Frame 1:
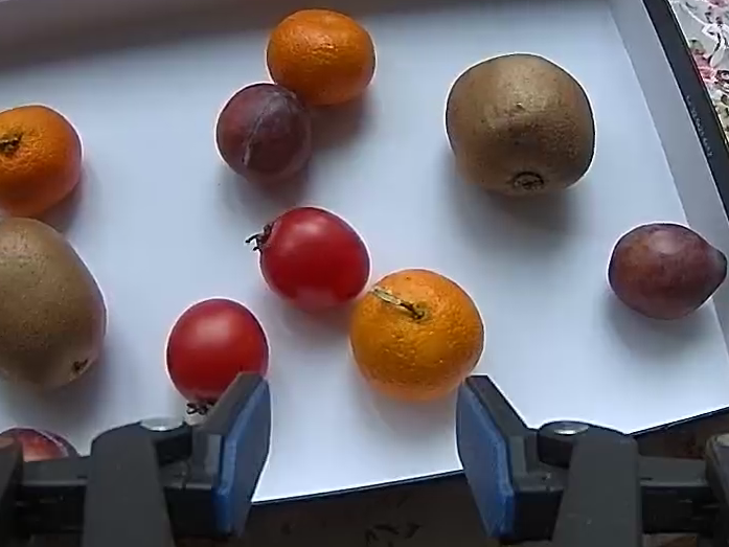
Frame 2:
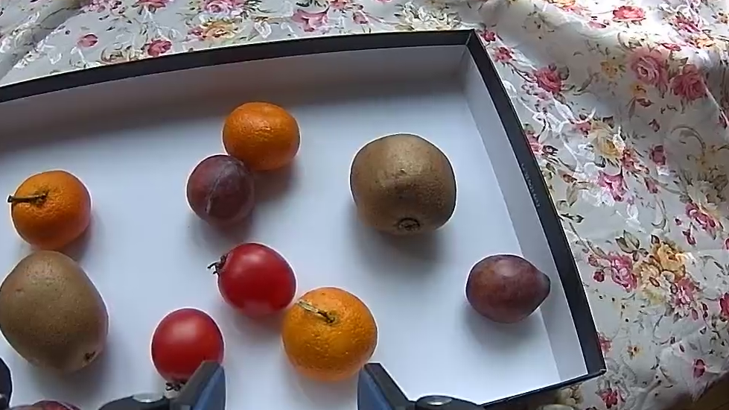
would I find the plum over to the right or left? right
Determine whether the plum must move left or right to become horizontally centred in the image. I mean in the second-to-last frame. left
